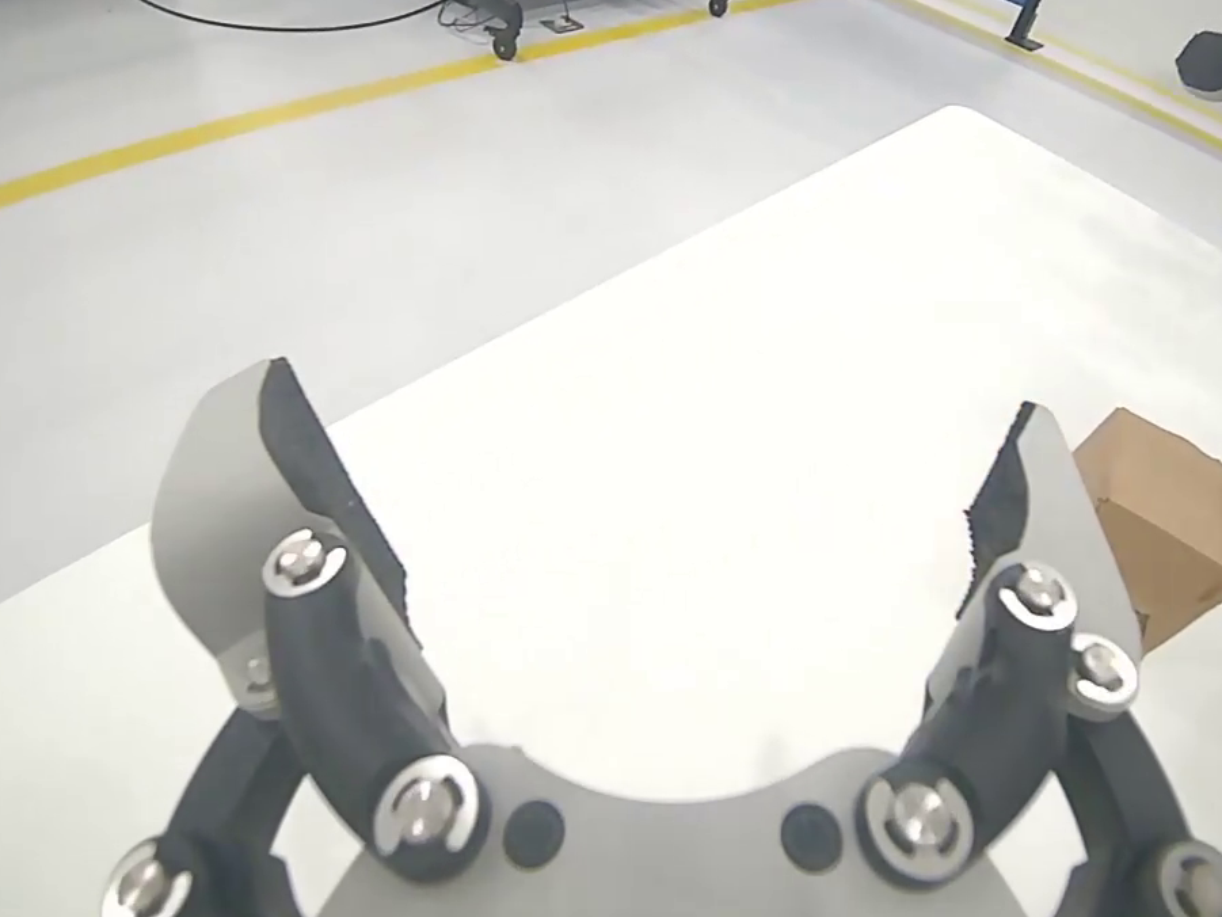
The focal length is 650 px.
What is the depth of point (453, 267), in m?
1.340
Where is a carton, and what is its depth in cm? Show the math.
Pixel: (1171, 503)
Edges: (1146, 421), (1215, 607)
Size in pixels = sqrt((1215 - 1146)^2 + (607 - 421)^2) = 198 px
Actual size ≈ 9.7 cm
Distance = focal length * actual size / size in pixels = 650 * 9.7 / 198 = 31.8 cm
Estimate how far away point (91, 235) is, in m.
1.255
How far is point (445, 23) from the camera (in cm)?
212.9
